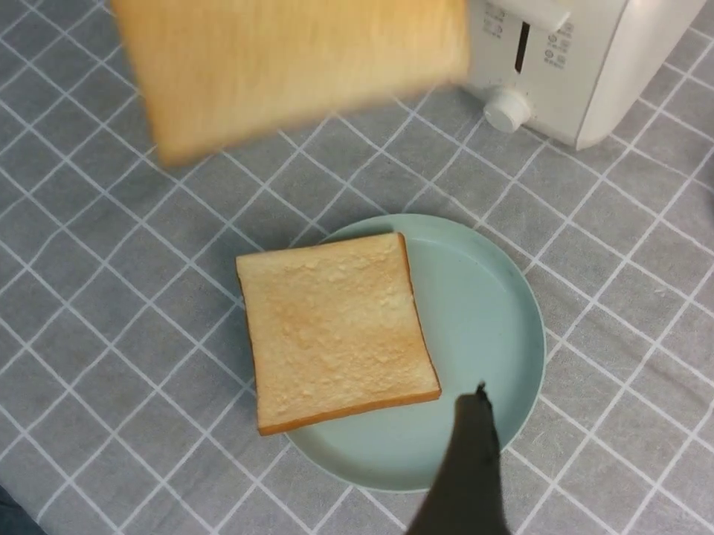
camera depth of the spot at (265, 390) (cm): 42
foreground pick, the spot at (472, 112) vs the spot at (628, 71): spot at (628, 71)
the spot at (280, 134) camera range (cm): 53
depth of the spot at (346, 505) (cm): 42
the spot at (30, 402) distance from lens (cm): 48
